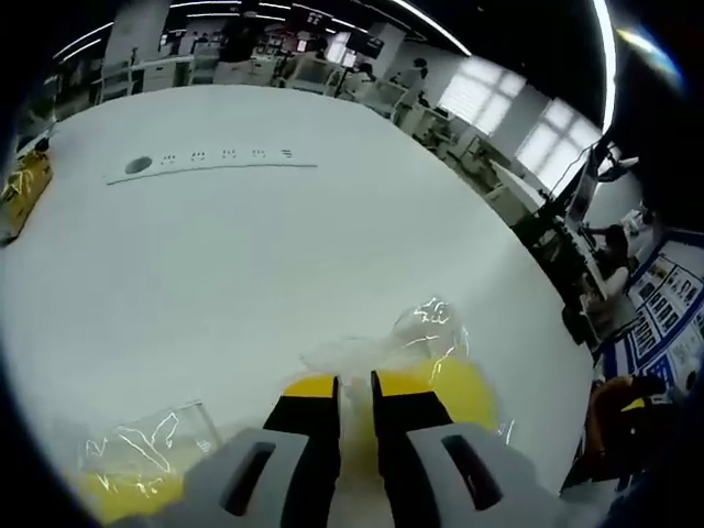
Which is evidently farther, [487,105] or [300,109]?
[487,105]

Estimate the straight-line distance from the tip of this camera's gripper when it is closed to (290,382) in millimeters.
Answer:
44

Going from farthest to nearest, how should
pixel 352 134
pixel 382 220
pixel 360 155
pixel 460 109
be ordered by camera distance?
1. pixel 460 109
2. pixel 352 134
3. pixel 360 155
4. pixel 382 220

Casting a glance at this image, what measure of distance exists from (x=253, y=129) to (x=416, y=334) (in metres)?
0.398

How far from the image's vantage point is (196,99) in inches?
14.65

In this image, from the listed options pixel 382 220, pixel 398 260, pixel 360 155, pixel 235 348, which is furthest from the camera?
pixel 360 155

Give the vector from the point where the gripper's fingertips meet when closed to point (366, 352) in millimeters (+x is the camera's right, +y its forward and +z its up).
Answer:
(10, 34, -13)

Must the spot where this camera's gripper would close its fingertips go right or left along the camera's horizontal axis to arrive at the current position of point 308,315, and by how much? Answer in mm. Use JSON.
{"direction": "left", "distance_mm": 32}

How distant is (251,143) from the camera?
0.290 metres

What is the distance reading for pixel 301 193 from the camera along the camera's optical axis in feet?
0.823

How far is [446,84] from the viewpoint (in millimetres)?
3859

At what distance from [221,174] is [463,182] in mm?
575

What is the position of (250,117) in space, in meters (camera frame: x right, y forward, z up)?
(-0.212, 0.362, 0.294)

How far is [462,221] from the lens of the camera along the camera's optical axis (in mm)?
372

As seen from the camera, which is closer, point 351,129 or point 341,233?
point 341,233

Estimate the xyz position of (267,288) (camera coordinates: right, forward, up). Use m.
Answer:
(-0.065, 0.161, -0.018)

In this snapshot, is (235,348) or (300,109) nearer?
(235,348)

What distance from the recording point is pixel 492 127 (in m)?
3.515

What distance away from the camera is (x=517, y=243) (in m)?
0.445

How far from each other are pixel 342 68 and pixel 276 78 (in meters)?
1.057

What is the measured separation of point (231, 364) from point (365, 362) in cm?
9.0

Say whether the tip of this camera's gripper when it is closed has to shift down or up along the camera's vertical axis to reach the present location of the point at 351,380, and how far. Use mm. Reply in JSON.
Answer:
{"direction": "down", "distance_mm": 26}

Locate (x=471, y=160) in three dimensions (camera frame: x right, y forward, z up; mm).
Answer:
(2311, 3939, 2091)

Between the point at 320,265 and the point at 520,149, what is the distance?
4.902 metres

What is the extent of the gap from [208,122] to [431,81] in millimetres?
5942

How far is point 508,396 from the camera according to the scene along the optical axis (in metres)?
0.170

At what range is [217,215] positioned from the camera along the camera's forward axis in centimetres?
18.5
